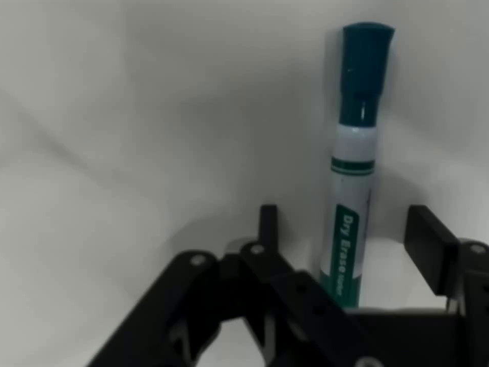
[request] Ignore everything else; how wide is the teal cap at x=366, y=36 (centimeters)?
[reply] Roughly 1.6 cm.
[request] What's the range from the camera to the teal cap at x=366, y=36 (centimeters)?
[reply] Looks like 13.0 cm.
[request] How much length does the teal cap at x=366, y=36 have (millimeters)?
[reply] About 36 mm.
